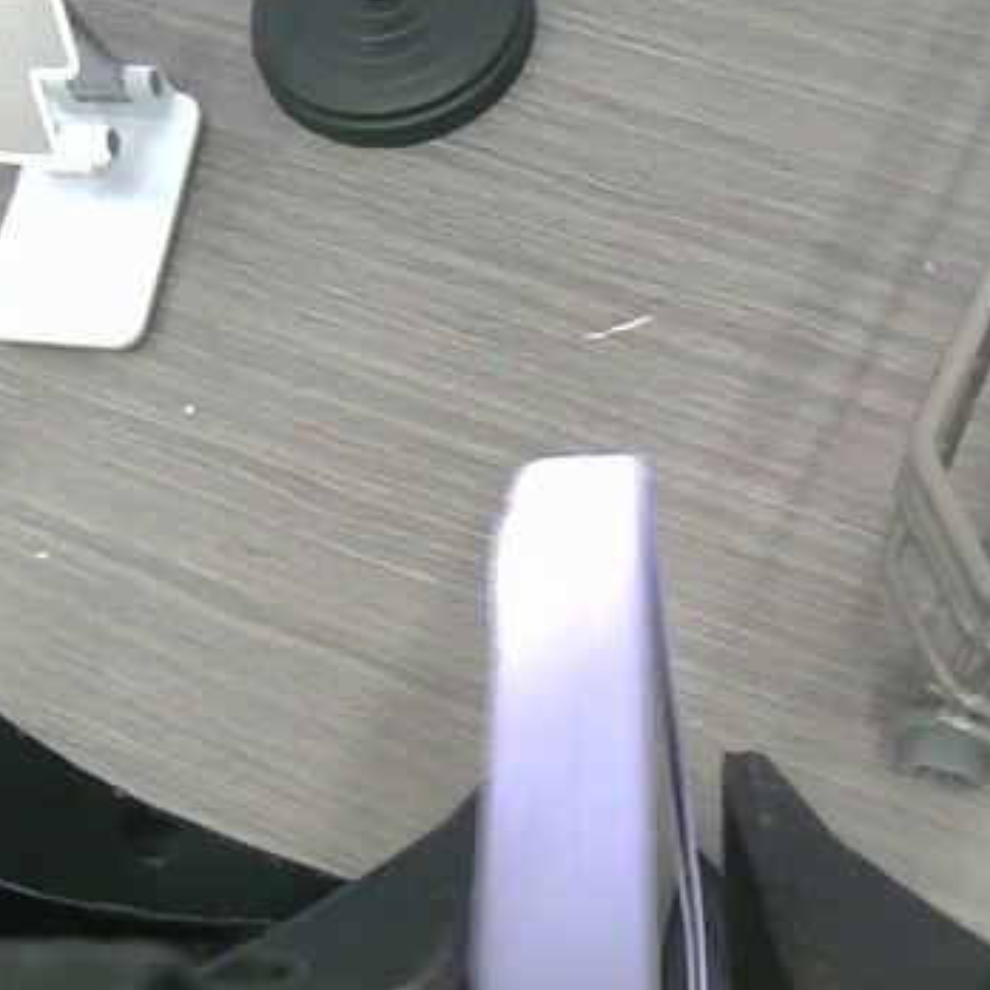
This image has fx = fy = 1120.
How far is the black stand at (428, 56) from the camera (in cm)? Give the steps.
True size ≈ 10.3 cm
Opposite edges: (257, 56), (524, 56)
Size in the image = 524 − 257 = 267 px
Distance = focal length × true size / size in the image = 1120 × 10.3 / 267 = 43.2 cm
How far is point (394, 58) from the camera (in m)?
0.41
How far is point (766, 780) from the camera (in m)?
0.13
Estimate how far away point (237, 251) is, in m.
0.42
